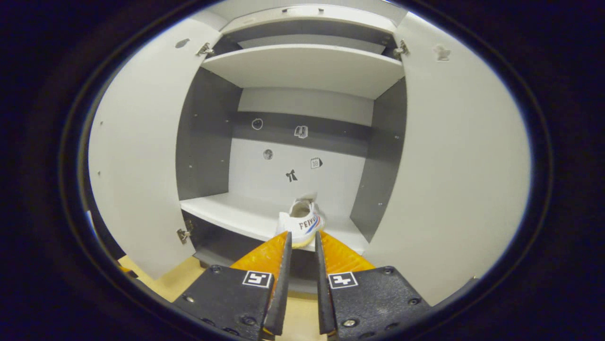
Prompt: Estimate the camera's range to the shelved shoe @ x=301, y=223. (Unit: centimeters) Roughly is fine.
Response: ~25 cm

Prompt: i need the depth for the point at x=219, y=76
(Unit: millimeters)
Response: ~323 mm

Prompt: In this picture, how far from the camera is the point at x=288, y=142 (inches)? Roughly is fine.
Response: ~20 in

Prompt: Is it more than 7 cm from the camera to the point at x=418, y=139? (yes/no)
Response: Yes

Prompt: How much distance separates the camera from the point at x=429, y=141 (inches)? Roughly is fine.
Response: ~5 in

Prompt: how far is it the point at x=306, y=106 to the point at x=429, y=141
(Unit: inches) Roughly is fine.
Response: ~17 in

